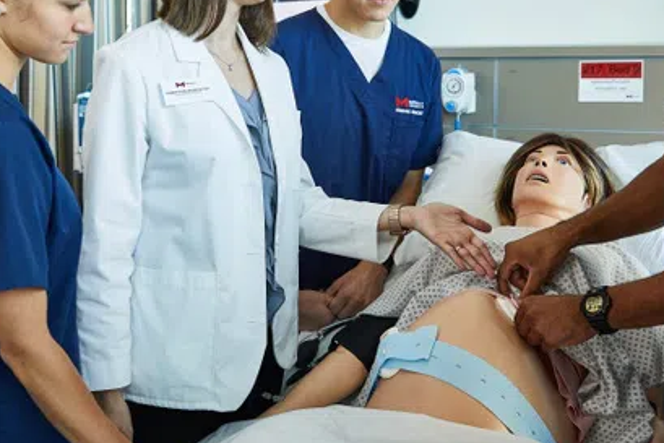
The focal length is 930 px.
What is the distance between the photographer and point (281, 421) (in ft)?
4.88

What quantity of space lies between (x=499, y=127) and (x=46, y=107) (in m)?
1.50

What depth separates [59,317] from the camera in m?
1.31

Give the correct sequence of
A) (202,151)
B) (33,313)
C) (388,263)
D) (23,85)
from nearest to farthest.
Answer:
1. (33,313)
2. (202,151)
3. (388,263)
4. (23,85)

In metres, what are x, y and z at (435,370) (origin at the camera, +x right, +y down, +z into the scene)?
(0.18, 0.26, 1.71)

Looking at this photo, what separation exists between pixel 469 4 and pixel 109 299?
2.19m

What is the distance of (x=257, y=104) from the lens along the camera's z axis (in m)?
1.78

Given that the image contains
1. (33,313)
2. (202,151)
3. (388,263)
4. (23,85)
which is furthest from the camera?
(23,85)

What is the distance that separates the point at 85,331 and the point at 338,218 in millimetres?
646

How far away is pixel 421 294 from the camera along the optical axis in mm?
2025

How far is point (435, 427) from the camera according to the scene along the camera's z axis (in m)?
1.51

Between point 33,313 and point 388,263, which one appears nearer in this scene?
point 33,313

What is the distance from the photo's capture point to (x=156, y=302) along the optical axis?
159cm

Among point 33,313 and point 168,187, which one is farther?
point 168,187

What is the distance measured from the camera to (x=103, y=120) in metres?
1.51

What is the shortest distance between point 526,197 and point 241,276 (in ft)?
3.10

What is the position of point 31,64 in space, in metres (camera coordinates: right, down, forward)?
(-1.00, -0.52, 3.02)

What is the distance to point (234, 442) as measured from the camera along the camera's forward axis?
1421mm

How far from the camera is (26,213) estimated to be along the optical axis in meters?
1.15

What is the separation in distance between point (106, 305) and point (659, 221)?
1034mm

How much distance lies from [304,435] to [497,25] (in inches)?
84.9

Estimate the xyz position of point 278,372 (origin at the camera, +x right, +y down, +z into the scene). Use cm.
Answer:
(-11, 30, 189)

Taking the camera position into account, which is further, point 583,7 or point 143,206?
point 583,7
